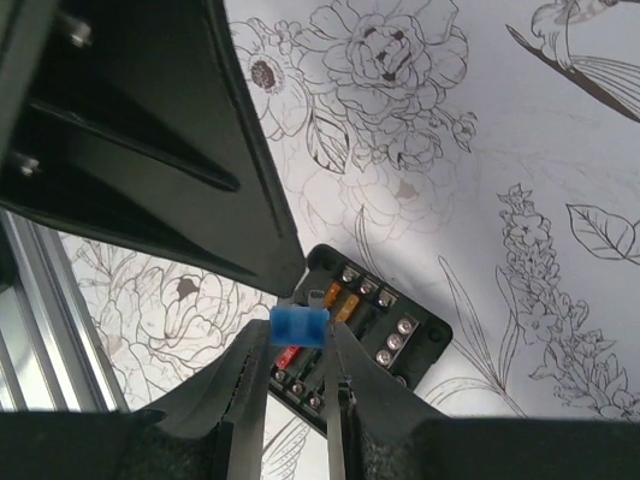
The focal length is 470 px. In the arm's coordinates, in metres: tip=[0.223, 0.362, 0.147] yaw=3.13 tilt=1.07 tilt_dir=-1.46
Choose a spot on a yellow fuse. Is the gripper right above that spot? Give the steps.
Yellow fuse: pixel (353, 301)
Spot straight below the gripper: (284, 331)
Offset right in the picture ≈ 0.010 m
Offset up in the picture ≈ 0.023 m
Picture right, in the arm's axes = (cos(yaw), sin(yaw)) = (cos(3.13), sin(3.13)) = (-1.000, 0.012)
Picture up, in the arm's axes = (-sin(yaw), cos(yaw)) = (-0.012, -1.000)
Move = offset right × picture right + offset up × picture up = 0.010 × (-1.000, 0.012) + 0.023 × (-0.012, -1.000) = (-0.010, -0.023) m
Target = tip + move = (0.223, 0.362) + (-0.010, -0.023) = (0.213, 0.339) m
Length of the move = √((-0.010)² + (-0.023)²) = 0.025 m
Lined up (within 0.02 m)? 0.025 ≥ 0.02, so no
